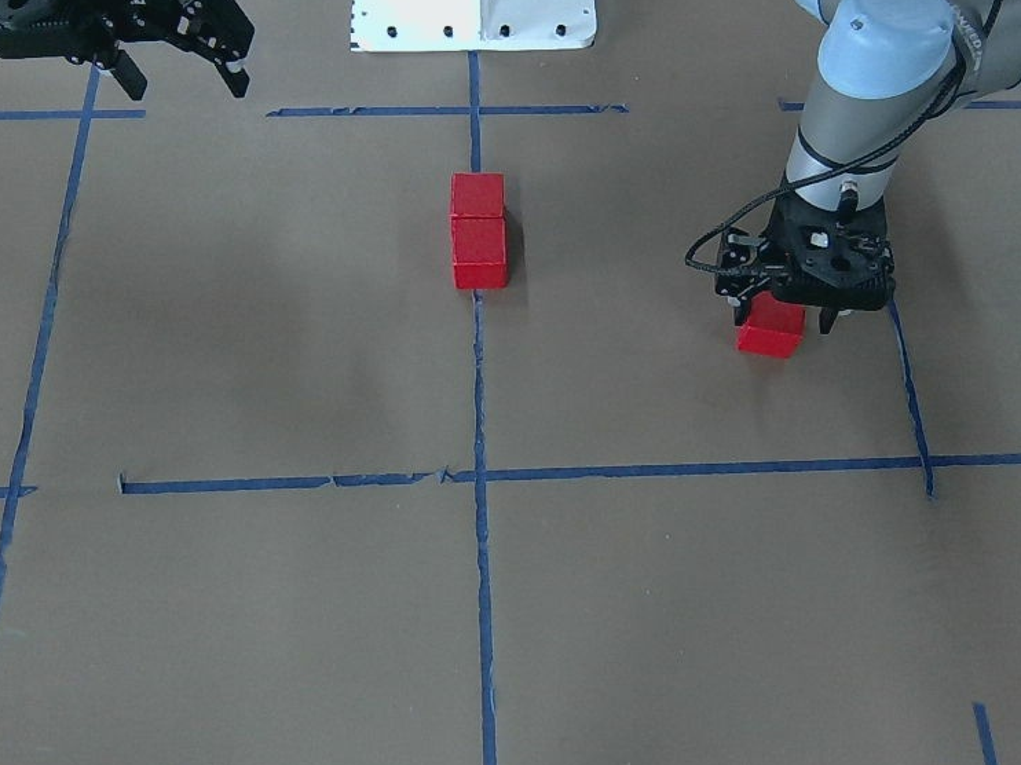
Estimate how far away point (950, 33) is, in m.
0.599
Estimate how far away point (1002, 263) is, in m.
0.952
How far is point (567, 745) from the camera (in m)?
0.749
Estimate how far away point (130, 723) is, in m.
0.744
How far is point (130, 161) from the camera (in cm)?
95.8
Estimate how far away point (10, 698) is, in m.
0.748
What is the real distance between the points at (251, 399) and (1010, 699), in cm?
69.2
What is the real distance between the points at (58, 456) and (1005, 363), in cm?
86.8
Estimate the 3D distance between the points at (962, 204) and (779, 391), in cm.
29.7
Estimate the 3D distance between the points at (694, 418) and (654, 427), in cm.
3.8
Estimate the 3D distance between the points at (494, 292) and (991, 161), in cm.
55.0
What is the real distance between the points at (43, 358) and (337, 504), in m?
0.309
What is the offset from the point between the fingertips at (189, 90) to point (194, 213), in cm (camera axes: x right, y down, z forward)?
-5.7, 7.3, 16.7
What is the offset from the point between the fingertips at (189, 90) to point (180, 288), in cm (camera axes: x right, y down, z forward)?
-5.9, 14.8, 13.6
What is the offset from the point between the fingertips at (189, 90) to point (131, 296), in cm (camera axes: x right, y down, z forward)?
-10.1, 15.7, 12.6
